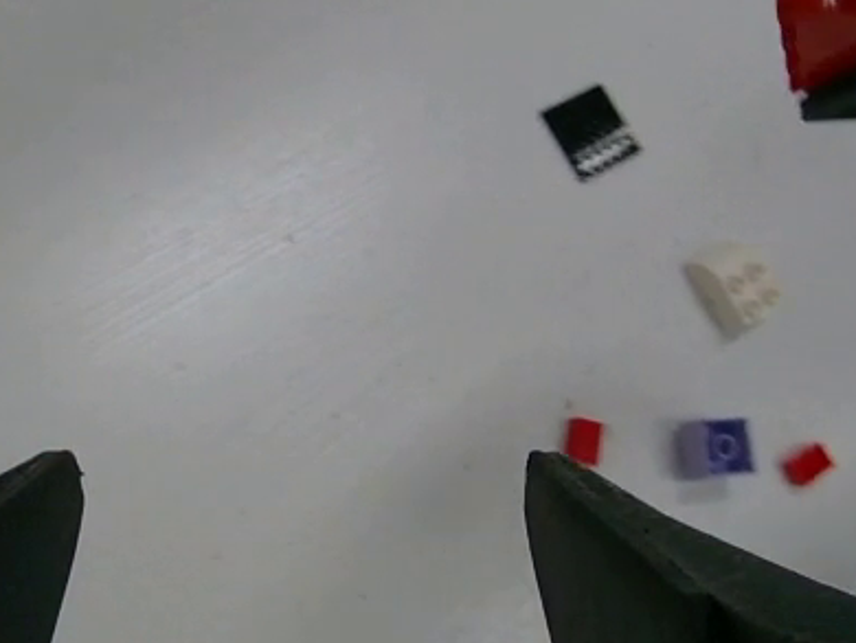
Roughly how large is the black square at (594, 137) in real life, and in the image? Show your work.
Physical span ≈ 4.4 cm
Endpoints: (572, 100), (610, 165)
Span in pixels = √((610 - 572)² + (165 - 100)²) = 75 px
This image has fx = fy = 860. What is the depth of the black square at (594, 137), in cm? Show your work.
Distance from the camera = focal length · physical span / span in pixels = 860 · 4.4 / 75 = 50.5 cm
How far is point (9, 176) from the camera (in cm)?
40.9
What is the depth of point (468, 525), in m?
0.438
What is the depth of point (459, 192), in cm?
47.4
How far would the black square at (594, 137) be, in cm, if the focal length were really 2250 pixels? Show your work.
Distance from the camera = focal length · physical span / span in pixels = 2250 · 4.4 / 75 = 132.0 cm
